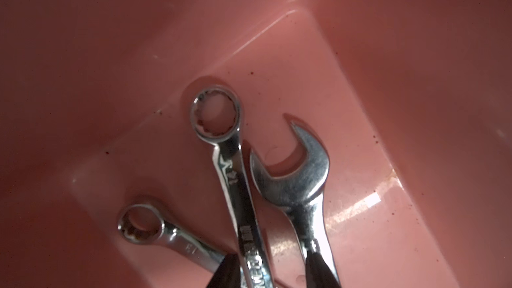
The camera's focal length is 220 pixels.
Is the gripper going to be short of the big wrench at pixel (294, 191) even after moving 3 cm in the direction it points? No
